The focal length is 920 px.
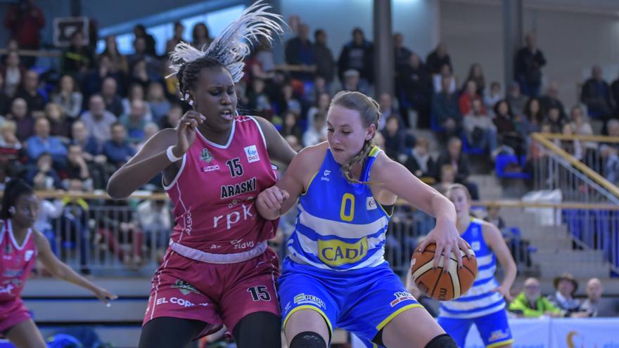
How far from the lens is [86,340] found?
10711 mm

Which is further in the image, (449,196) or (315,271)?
(449,196)

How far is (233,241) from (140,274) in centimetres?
649

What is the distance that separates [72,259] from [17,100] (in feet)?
7.68

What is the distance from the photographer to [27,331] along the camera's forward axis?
695 cm

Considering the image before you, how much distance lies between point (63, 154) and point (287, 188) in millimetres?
7147

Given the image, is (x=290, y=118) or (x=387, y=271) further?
(x=290, y=118)

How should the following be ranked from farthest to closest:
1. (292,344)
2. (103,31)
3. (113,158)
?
(103,31) > (113,158) > (292,344)

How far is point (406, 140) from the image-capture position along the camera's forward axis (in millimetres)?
14195

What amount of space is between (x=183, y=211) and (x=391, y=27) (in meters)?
11.2

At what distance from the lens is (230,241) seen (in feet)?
17.0

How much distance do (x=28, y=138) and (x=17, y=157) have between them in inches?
19.9

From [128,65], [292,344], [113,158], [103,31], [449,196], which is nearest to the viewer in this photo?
[292,344]

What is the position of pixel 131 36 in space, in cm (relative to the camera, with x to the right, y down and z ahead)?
(-344, -267, 1783)

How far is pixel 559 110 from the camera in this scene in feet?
53.8

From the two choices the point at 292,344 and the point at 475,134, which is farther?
the point at 475,134

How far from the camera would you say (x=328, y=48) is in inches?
633

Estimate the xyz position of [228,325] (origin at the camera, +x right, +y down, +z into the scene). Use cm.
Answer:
(-44, 83, 503)

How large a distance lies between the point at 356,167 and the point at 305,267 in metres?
0.62

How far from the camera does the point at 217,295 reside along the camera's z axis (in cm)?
515

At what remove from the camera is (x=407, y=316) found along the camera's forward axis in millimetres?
4832

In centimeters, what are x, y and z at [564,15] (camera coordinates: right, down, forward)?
(580, -361, 2091)

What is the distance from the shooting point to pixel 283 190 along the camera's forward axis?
5078 mm
